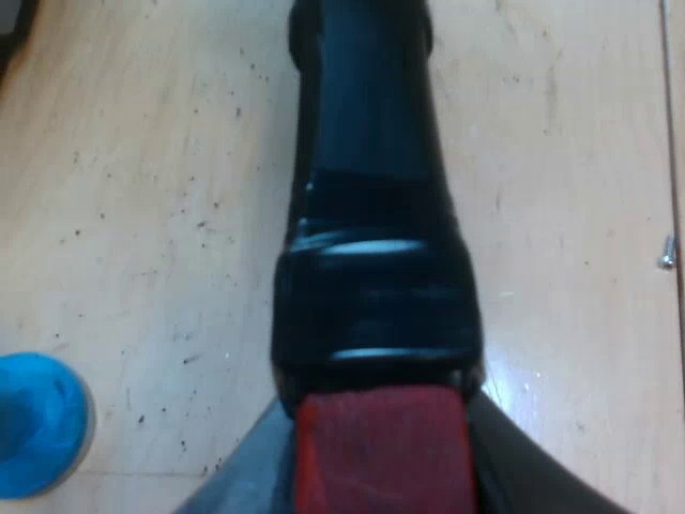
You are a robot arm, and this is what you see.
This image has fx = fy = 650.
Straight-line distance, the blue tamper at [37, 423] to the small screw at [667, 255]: 0.230 meters.
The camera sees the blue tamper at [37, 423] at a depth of 0.219 meters.
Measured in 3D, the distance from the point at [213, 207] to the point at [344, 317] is 0.187 meters.
